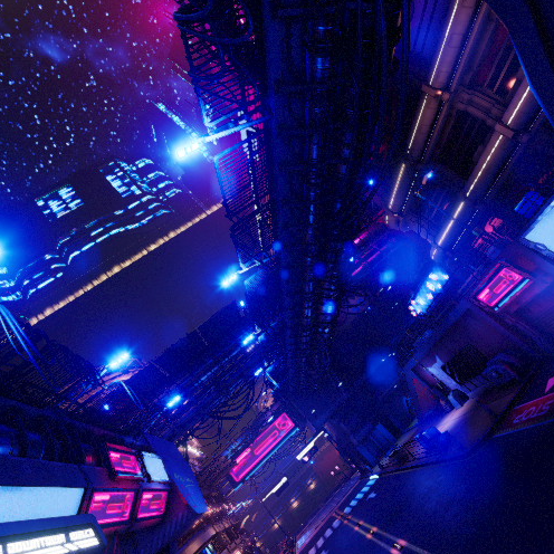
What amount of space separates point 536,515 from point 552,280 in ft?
34.5

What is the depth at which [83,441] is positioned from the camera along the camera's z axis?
17353 millimetres

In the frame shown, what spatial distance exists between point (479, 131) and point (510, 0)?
12.5 m

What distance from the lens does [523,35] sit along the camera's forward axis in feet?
28.6

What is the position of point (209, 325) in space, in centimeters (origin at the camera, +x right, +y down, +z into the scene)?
(-601, 440, 3303)

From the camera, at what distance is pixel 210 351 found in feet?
116

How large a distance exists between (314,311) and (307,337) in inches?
136

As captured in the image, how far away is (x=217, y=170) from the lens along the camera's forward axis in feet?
37.9

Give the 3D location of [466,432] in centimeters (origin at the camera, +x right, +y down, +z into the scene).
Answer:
(1021, 835, 1865)

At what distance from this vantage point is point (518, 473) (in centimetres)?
1086

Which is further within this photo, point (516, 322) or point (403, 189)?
point (403, 189)

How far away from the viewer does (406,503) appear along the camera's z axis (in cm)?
1897

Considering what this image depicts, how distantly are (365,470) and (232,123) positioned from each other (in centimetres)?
4513

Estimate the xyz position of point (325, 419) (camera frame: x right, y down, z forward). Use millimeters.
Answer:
(5974, 17040, 42735)

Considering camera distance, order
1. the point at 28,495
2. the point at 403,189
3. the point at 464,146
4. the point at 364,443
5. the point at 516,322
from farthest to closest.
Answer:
the point at 364,443
the point at 403,189
the point at 464,146
the point at 516,322
the point at 28,495

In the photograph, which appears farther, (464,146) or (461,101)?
(464,146)

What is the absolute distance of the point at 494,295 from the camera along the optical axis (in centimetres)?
1707

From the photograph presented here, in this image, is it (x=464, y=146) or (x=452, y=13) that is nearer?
(x=452, y=13)

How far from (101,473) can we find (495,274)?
19118mm

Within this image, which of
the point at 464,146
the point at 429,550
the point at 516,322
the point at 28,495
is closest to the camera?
the point at 28,495

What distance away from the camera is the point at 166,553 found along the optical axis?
856 inches

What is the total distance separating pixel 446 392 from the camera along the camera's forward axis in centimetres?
2769

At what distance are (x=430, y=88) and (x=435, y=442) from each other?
762 inches
